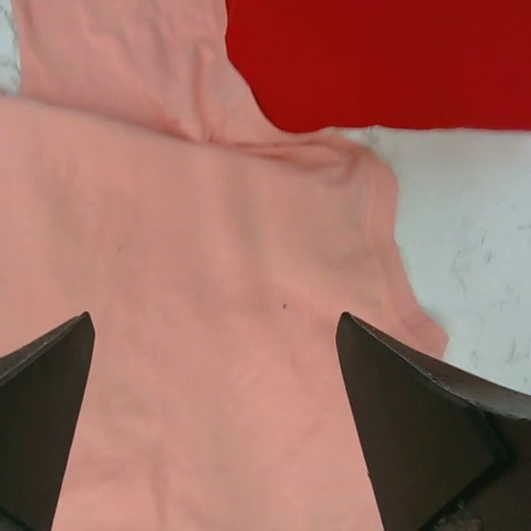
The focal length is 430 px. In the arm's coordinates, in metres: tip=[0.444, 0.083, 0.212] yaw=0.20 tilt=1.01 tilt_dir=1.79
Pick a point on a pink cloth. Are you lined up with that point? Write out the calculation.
Pink cloth: at (215, 257)
Spot straight below the gripper: (221, 328)
Gap right in the image ~ -0.005 m
Gap up in the image ~ 0.057 m
Image right, in the arm's axes = (cos(yaw), sin(yaw)) = (cos(0.20), sin(0.20)) = (0.980, 0.199)
Image up, in the arm's axes = (-sin(yaw), cos(yaw)) = (-0.199, 0.980)
Move = gap right * image right + gap up * image up = -0.005 * (0.980, 0.199) + 0.057 * (-0.199, 0.980) = (-0.016, 0.055) m
New position = tip + move = (0.444, 0.083) + (-0.016, 0.055) = (0.428, 0.138) m
Distance to move = sqrt((-0.016)**2 + 0.055**2) = 0.057 m
Lined up (within 0.02 m)? 0.057 >= 0.02, so no
